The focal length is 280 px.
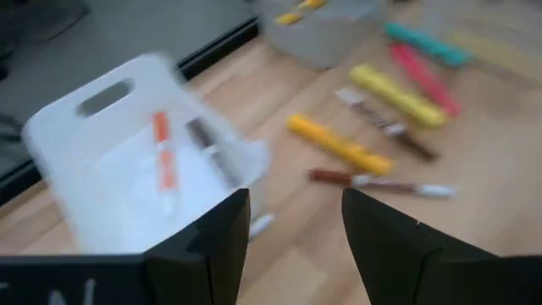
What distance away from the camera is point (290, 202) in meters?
0.273

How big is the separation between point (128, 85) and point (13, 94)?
1906 millimetres

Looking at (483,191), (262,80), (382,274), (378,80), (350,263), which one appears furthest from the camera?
(262,80)

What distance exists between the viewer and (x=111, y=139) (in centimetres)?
31.0

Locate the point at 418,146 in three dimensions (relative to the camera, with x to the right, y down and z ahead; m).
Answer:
(0.154, -0.009, 0.289)

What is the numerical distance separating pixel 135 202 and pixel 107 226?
1.27 inches

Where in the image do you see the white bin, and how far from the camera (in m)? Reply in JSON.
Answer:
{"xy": [110, 162], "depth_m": 0.305}

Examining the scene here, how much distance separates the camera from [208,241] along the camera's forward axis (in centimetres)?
6.5

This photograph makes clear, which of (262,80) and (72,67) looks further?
(72,67)

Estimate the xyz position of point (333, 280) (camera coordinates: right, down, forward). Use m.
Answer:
(0.051, 0.106, 0.232)

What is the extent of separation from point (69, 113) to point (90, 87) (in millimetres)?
32

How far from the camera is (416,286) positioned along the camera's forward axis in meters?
0.062

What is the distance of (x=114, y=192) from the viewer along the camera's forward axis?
0.933 ft

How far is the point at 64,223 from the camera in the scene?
0.275 meters

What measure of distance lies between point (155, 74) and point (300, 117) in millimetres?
163

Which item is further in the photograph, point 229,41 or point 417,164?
point 229,41

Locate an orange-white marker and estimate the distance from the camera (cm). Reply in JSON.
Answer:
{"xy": [164, 152], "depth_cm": 30.2}

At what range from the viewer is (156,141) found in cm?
31.7

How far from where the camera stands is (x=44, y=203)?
28.8cm
